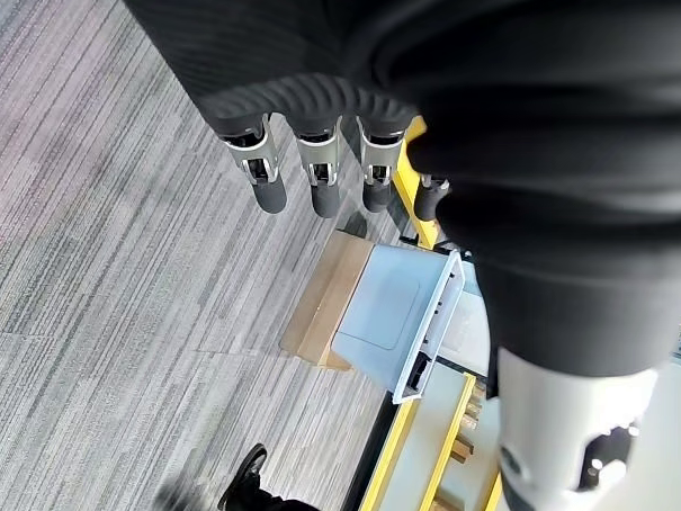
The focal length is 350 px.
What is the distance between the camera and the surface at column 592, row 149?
I'd estimate 44 millimetres.
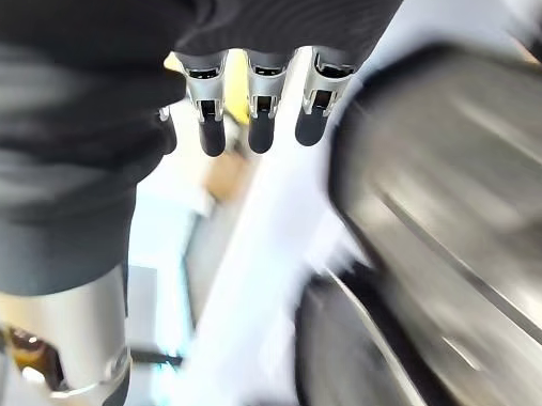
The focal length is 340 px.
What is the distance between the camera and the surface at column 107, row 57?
I'd estimate 48 millimetres.
